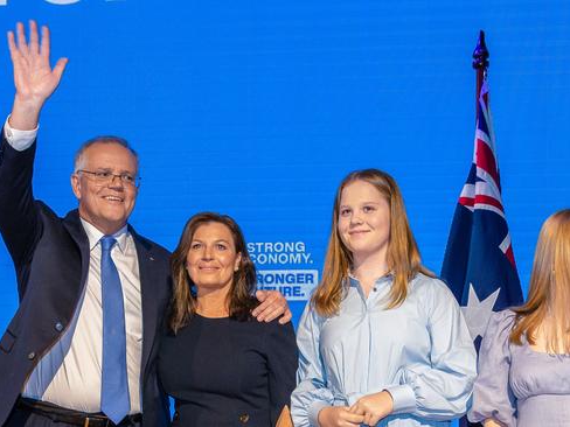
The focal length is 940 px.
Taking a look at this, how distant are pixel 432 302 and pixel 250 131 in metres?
1.74

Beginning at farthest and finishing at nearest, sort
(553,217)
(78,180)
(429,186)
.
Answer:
1. (429,186)
2. (78,180)
3. (553,217)

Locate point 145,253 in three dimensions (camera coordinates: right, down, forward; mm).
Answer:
(-495, 143, 3366)

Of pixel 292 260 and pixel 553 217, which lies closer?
pixel 553 217

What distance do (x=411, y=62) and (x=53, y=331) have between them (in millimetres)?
2079

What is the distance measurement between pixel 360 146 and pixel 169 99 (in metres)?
0.92

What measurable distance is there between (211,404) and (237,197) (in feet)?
4.75

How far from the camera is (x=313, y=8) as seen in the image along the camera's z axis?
4.35 meters

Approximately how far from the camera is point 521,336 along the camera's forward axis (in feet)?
9.16

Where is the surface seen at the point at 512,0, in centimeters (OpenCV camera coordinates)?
(102, -96, 420)

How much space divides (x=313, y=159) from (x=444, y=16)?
2.88 ft

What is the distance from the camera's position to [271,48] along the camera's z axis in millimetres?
4341

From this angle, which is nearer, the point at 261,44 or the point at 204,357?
the point at 204,357

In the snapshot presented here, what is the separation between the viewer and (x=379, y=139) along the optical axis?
13.8 feet

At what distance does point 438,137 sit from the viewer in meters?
4.19

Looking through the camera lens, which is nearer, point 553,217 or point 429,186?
point 553,217

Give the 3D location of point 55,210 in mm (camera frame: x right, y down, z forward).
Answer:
(-1076, -14, 4460)

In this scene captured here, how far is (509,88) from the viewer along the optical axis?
164 inches

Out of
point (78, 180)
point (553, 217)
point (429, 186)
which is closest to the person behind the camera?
point (553, 217)

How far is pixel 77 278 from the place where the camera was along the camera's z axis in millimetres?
3169

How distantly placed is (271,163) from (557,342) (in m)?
1.88

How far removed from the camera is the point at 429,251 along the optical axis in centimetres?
419

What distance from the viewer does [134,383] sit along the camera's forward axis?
316 centimetres
